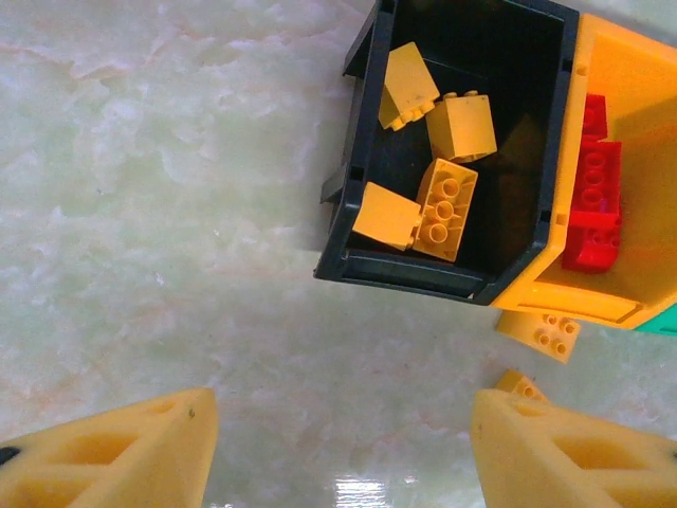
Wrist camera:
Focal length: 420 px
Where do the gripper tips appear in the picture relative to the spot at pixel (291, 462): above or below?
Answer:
In the picture, the gripper tips are above the spot at pixel (291, 462).
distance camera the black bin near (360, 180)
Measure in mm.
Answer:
Close to 209 mm.
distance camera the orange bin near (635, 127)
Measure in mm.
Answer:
Close to 320 mm.
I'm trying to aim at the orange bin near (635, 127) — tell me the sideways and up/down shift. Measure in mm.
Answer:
225 mm right and 2 mm up should do it.
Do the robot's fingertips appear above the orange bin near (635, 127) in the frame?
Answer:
No.
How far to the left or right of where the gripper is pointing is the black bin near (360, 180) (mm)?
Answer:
Maybe 7 mm right.
